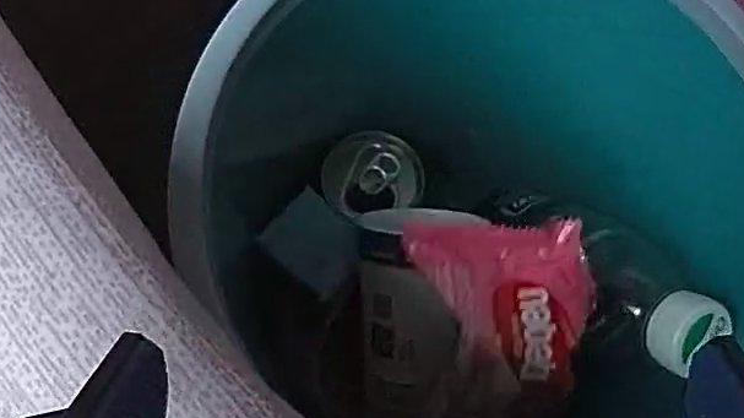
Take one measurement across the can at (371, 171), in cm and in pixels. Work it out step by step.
Real size ~ 5.4 cm
Endpoints: (321, 182), (420, 162)
Size in the image = sqrt((420 - 321)**2 + (182 - 162)**2) = 101 px
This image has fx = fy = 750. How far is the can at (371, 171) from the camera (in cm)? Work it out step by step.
Depth = focal length * real size / size in the image = 750 * 5.4 / 101 = 40.1 cm
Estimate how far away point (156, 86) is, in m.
0.753
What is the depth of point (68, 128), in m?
0.174
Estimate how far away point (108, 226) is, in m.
0.155
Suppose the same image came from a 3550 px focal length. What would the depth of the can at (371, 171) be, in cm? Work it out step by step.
Depth = focal length * real size / size in the image = 3550 * 5.4 / 101 = 189.8 cm
